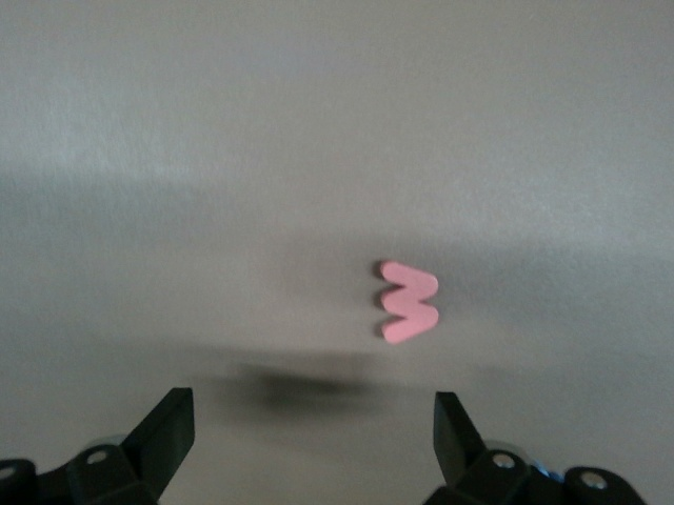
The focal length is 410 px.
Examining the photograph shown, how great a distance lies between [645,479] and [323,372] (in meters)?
0.172

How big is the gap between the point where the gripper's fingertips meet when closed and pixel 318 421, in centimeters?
2.9

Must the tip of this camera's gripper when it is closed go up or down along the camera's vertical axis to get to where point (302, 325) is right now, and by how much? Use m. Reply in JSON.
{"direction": "up", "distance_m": 0.031}

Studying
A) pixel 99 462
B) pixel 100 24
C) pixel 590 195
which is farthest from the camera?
pixel 590 195

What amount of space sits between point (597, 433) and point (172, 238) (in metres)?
0.223

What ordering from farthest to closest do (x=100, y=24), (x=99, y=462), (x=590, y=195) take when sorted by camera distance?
(x=590, y=195), (x=100, y=24), (x=99, y=462)

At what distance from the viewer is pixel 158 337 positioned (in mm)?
181

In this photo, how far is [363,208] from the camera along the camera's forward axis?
0.181 m

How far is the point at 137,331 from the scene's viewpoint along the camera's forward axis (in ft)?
0.590

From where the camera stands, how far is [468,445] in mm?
114

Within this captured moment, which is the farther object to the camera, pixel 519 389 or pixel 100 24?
pixel 519 389

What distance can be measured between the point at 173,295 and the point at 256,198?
5.6cm

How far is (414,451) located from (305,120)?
161 millimetres

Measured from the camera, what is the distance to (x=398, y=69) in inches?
6.91

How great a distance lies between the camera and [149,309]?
0.588 feet

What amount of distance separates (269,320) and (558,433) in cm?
15.2

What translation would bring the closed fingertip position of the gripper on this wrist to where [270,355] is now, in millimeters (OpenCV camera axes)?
(-21, -18, 21)

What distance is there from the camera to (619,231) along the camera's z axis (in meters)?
0.191

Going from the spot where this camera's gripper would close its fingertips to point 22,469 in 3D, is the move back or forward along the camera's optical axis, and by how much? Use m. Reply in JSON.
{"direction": "back", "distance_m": 0.067}

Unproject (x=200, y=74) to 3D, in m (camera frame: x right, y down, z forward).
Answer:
(-0.059, -0.077, 0.170)

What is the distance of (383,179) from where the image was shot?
0.180 m

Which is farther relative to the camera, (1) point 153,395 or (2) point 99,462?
(1) point 153,395

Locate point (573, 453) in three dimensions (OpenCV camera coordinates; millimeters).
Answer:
(116, 98, 201)

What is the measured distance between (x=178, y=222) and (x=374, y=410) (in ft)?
0.405

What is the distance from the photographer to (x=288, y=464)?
0.191m

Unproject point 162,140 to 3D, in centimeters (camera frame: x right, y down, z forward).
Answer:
(-7.5, -4.9, 17.2)
